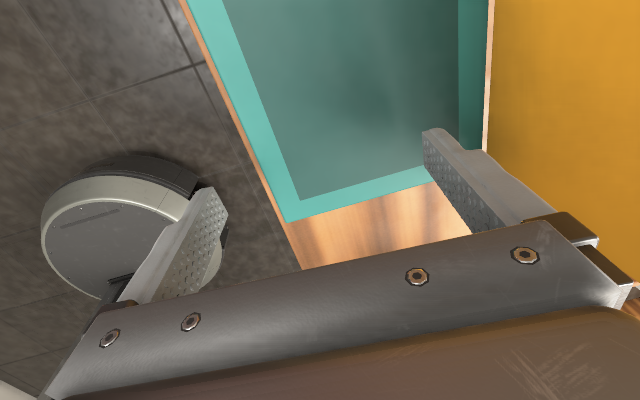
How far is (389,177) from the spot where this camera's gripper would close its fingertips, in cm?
6.1

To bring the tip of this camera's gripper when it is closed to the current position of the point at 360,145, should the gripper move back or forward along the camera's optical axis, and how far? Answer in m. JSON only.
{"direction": "forward", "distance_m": 0.023}

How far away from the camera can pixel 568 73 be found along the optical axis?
0.371 feet

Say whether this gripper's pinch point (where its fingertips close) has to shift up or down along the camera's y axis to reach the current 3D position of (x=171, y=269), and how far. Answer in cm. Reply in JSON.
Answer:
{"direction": "down", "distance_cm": 3.9}

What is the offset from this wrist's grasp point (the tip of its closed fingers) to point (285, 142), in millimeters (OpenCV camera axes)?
(-19, -21, 18)

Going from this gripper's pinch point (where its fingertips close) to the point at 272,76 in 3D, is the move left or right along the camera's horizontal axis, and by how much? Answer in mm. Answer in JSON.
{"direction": "left", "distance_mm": 23}

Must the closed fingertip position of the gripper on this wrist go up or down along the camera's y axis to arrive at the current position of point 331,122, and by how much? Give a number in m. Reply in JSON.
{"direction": "up", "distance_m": 0.032}

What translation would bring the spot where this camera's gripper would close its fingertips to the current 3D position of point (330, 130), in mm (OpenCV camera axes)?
(8, -28, 16)

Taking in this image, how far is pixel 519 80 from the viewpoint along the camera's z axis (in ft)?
0.454

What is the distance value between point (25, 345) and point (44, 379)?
0.350 m

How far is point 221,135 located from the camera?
3.256ft

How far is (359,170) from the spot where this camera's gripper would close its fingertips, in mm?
43

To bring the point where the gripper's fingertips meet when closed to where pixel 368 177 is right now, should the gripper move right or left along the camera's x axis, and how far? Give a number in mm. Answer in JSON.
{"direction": "right", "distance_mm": 33}

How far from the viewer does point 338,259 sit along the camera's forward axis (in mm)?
311

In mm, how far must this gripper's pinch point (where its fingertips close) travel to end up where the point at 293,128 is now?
35

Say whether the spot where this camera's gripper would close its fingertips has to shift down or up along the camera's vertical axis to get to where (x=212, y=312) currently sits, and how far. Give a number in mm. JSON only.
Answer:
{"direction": "down", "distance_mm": 38}

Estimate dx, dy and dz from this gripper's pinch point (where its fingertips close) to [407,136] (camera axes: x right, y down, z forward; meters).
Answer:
(0.055, -0.026, 0.023)

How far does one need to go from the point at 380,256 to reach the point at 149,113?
1076mm

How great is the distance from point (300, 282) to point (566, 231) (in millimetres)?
66

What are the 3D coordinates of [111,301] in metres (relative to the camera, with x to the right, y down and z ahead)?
(-0.642, 0.313, 0.883)
